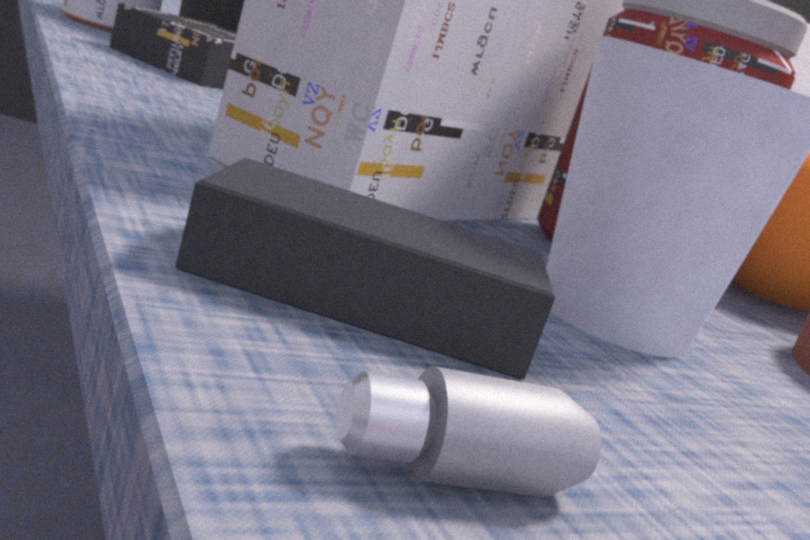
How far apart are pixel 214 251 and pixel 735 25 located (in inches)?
8.58

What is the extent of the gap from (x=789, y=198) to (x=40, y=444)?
109.0 centimetres

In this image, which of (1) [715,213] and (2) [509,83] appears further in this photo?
(2) [509,83]

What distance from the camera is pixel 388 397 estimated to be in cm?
13.2

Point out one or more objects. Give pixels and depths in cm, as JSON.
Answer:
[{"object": "cup", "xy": [667, 192], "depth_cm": 23.1}]

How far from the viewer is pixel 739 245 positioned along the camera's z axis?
0.24 meters

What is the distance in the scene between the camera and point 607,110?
0.24 meters

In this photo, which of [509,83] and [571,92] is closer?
[509,83]

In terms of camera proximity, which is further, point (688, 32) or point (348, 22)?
point (688, 32)

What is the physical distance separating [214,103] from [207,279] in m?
0.26

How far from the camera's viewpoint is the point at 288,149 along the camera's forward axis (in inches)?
11.58

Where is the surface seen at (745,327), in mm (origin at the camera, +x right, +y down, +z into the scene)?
(130, 22, 321)

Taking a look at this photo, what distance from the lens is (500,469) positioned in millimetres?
136

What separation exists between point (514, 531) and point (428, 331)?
0.07 metres

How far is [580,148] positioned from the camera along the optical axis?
25.2 centimetres

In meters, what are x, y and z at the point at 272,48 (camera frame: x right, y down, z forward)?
(-0.047, -0.078, 0.295)

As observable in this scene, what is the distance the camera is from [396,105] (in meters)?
0.28

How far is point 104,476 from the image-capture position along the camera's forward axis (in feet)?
0.51
